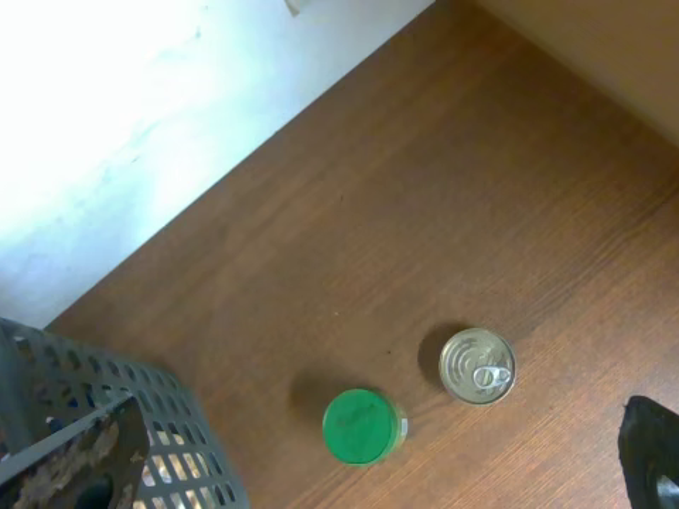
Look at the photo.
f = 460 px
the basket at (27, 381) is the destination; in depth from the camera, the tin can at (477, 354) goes closer
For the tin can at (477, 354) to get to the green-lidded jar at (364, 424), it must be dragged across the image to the left.
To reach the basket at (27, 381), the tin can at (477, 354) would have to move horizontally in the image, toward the left.
